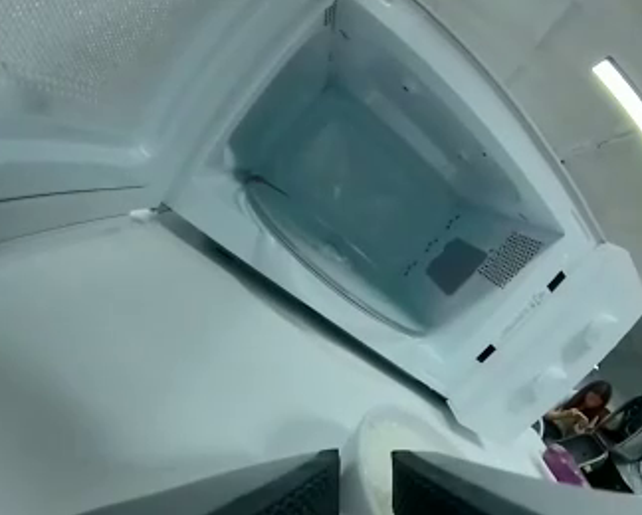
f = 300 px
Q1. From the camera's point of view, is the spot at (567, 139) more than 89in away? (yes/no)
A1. yes

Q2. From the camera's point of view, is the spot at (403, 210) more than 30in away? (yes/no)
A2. no

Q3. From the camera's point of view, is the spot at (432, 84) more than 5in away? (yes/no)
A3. yes

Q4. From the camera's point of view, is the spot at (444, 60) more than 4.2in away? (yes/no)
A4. yes

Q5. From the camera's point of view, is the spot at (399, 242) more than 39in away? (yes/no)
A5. no

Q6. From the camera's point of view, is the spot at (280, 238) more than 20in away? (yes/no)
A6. no

